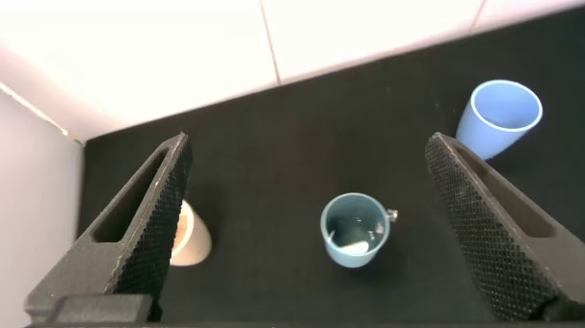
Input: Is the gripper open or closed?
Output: The gripper is open.
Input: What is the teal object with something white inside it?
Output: It is a cup.
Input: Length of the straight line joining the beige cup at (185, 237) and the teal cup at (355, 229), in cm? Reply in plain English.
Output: Best guess: 22.4 cm.
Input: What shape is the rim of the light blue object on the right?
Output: Round, like a circle
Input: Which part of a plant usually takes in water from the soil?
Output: The roots usually take in water from the soil.
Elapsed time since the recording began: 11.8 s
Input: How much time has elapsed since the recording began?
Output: 11.8 seconds have elapsed since the recording began.
